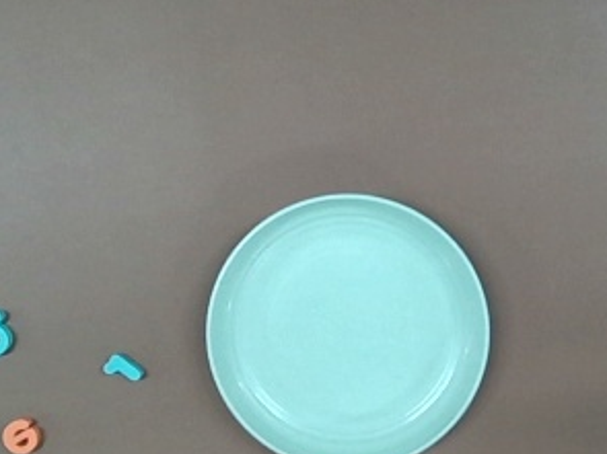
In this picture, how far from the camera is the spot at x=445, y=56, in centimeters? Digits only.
57.0

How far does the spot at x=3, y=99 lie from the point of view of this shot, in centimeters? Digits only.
59.3

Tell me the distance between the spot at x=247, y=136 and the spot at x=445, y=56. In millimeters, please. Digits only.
152

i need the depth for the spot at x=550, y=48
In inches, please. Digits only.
22.2

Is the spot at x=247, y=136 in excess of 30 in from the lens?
no

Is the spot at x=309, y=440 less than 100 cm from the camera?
yes

